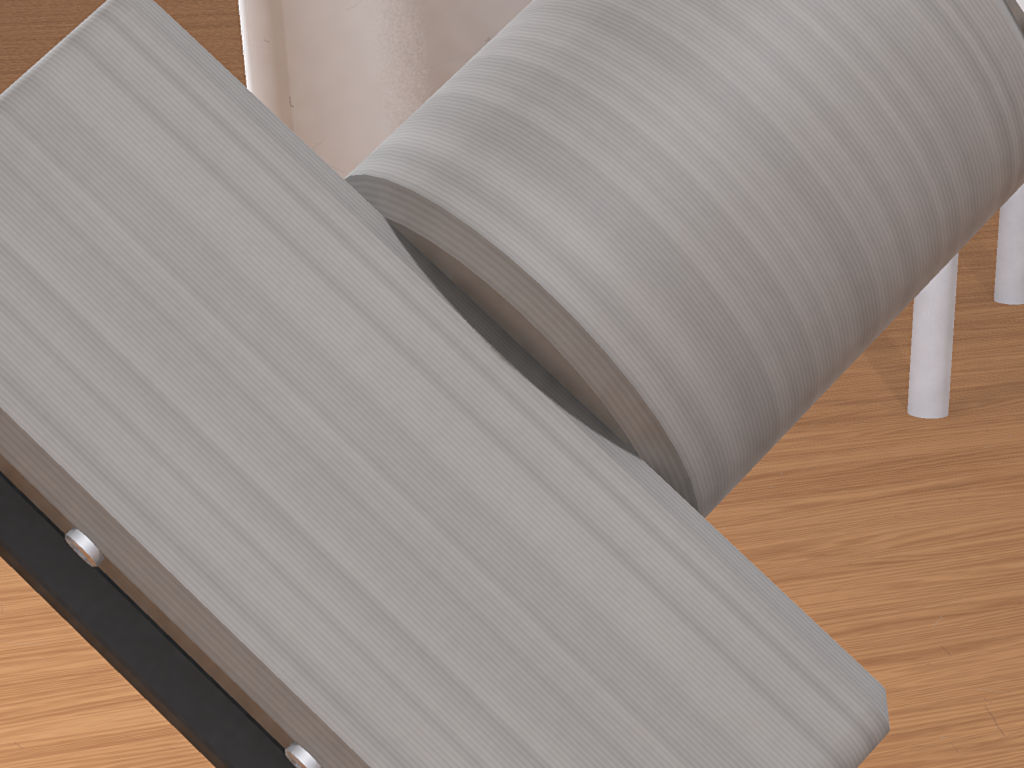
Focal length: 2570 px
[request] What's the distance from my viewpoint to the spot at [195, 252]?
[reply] 28.9 cm
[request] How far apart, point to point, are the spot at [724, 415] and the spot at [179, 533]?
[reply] 6.3 cm
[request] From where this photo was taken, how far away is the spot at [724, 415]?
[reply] 29.3 cm
